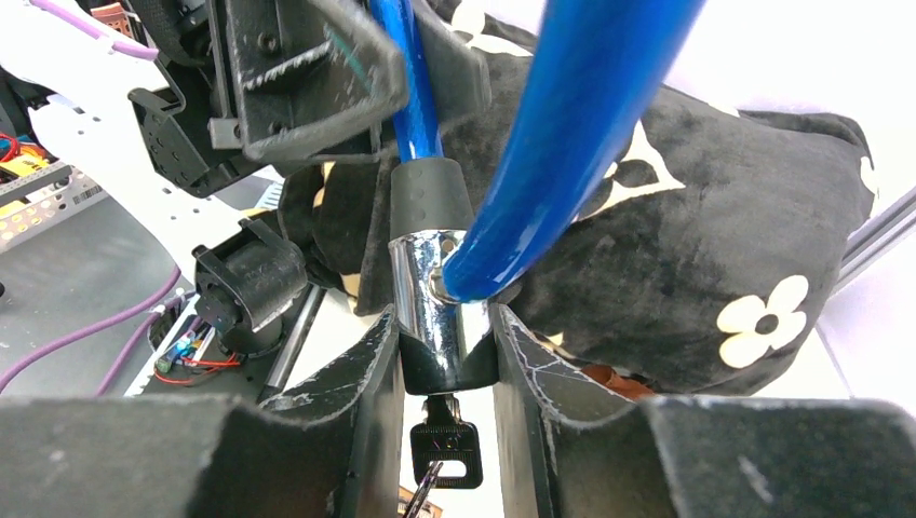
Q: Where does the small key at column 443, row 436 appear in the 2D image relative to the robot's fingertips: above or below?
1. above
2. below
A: 2
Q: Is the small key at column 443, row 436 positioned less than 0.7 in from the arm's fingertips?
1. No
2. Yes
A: 1
